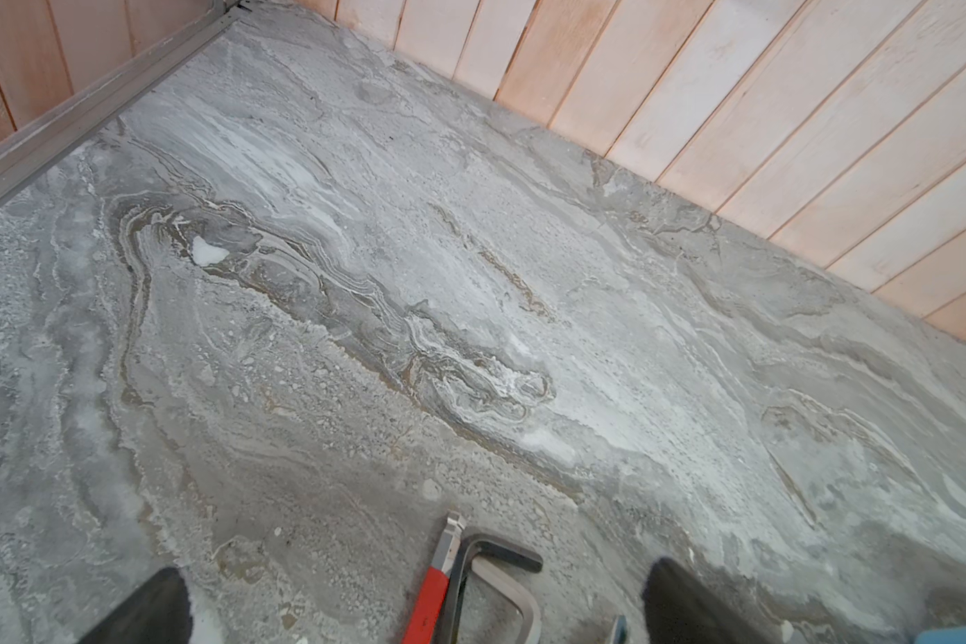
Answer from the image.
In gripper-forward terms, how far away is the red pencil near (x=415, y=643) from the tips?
Around 5.8 centimetres.
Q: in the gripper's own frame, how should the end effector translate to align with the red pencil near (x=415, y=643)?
Right: 0.1 centimetres / down: 11.5 centimetres.
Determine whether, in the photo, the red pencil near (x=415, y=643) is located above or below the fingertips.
Below.
